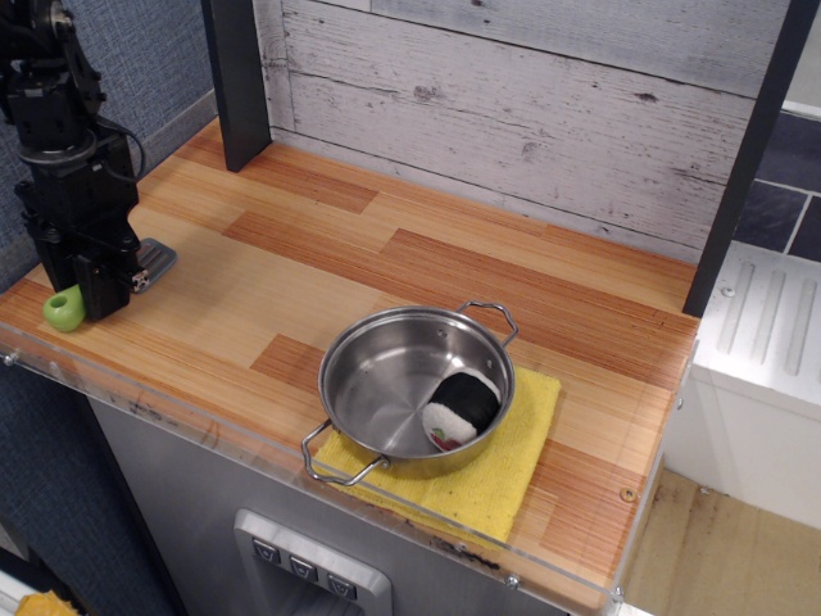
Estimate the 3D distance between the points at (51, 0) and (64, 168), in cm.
8.7
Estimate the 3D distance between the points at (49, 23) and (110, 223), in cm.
11.5
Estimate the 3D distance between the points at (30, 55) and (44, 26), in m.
0.025
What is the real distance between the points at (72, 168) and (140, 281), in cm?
7.0
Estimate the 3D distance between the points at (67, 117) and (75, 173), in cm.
3.3
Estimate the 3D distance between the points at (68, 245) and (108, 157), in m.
0.064
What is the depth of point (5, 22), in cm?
32.9
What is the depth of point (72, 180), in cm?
42.0
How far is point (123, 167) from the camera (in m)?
0.445
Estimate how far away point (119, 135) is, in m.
0.435
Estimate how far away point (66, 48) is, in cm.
37.7
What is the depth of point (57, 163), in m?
0.405
